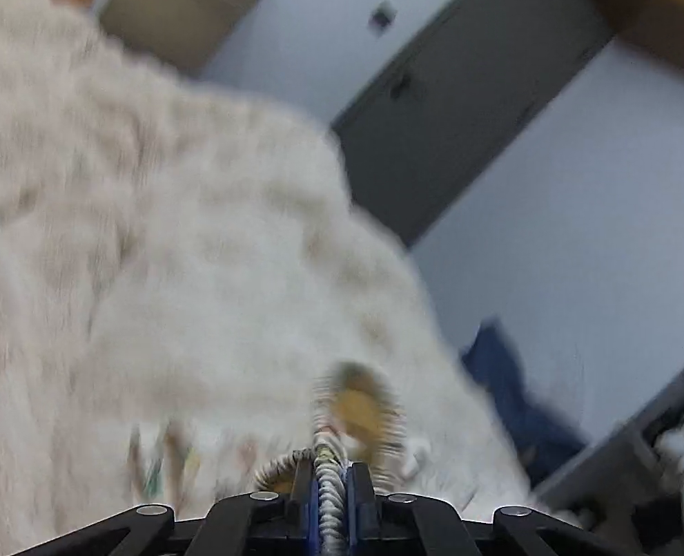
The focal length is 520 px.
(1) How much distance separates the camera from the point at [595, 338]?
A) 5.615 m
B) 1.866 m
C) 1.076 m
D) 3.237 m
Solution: B) 1.866 m
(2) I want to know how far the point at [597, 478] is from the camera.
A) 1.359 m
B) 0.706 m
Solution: A) 1.359 m
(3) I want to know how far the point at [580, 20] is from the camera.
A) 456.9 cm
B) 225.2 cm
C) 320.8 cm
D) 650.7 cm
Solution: B) 225.2 cm
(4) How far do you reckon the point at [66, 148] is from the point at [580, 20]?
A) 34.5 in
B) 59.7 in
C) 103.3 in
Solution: C) 103.3 in
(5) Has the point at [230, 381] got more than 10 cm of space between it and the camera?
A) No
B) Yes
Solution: B) Yes
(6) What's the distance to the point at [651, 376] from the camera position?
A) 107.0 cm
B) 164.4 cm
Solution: B) 164.4 cm
